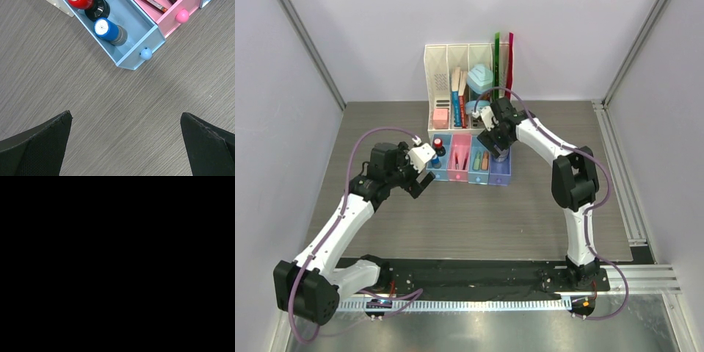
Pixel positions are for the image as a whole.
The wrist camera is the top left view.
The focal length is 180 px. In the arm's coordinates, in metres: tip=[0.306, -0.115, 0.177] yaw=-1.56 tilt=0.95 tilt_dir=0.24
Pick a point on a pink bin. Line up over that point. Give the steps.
Pink bin: pixel (187, 0)
Where the gripper would land: (158, 107)
Gap right in the picture ≈ 0.050 m
Gap up in the picture ≈ 0.140 m
Picture right, in the arm's axes = (cos(yaw), sin(yaw)) = (cos(-1.56), sin(-1.56)) = (0.011, -1.000)
Picture up, in the arm's axes = (-sin(yaw), cos(yaw)) = (1.000, 0.011)
Move = gap right × picture right + gap up × picture up = 0.050 × (0.011, -1.000) + 0.140 × (1.000, 0.011) = (0.141, -0.048) m
Target = tip + move = (0.306, -0.115) + (0.141, -0.048) = (0.447, -0.163) m
Distance to move = √(0.141² + (-0.048)²) = 0.149 m
Lined up before moving (within 0.02 m)? 0.149 ≥ 0.02, so no
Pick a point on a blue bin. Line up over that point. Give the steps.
Blue bin: pixel (136, 29)
Where the gripper would land: (158, 107)
Gap right in the picture ≈ -0.035 m
Gap up in the picture ≈ 0.132 m
Picture right, in the arm's axes = (cos(yaw), sin(yaw)) = (cos(-1.56), sin(-1.56)) = (0.011, -1.000)
Picture up, in the arm's axes = (-sin(yaw), cos(yaw)) = (1.000, 0.011)
Move = gap right × picture right + gap up × picture up = -0.035 × (0.011, -1.000) + 0.132 × (1.000, 0.011) = (0.132, 0.036) m
Target = tip + move = (0.306, -0.115) + (0.132, 0.036) = (0.438, -0.079) m
Distance to move = √(0.132² + 0.036²) = 0.137 m
Lined up before moving (within 0.02 m)? 0.137 ≥ 0.02, so no
